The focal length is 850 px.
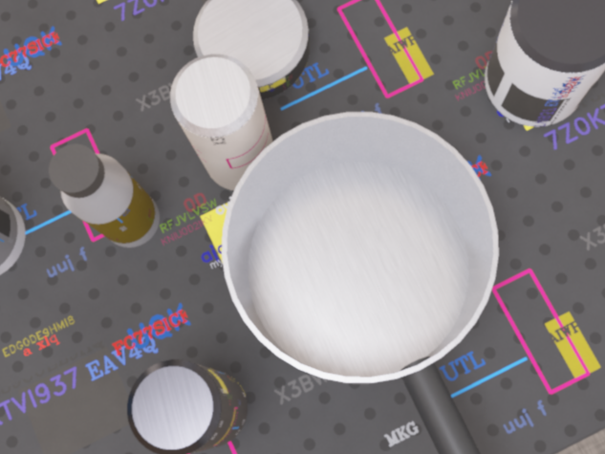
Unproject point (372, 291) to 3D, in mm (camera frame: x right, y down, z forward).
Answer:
(50, 46, 607)

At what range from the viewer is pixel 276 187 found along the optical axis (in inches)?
23.98

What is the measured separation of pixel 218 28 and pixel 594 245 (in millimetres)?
315

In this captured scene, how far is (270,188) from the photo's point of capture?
0.60 metres

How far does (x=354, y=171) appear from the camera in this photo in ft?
2.06

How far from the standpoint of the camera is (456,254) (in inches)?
23.98

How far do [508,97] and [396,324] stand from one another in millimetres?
179

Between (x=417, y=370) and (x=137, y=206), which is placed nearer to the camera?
(x=417, y=370)

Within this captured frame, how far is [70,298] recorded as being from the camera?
24.48 inches

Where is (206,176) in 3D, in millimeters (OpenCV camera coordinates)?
(-72, -38, 636)

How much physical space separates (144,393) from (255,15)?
0.30 meters

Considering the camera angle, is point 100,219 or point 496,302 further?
point 496,302

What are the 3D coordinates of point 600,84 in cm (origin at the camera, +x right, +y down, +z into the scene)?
(22.3, -10.7, 63.5)

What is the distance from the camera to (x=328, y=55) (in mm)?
652

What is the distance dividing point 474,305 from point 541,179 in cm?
13.7

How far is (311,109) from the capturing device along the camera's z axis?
25.32 inches

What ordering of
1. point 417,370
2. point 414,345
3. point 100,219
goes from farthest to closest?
point 414,345 → point 100,219 → point 417,370

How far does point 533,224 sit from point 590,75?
0.12 metres

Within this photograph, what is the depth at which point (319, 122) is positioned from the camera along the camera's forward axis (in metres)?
0.54

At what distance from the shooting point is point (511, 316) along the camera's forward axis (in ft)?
1.97

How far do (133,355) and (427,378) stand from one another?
22.4 centimetres

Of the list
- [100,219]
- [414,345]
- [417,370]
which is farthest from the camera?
[414,345]
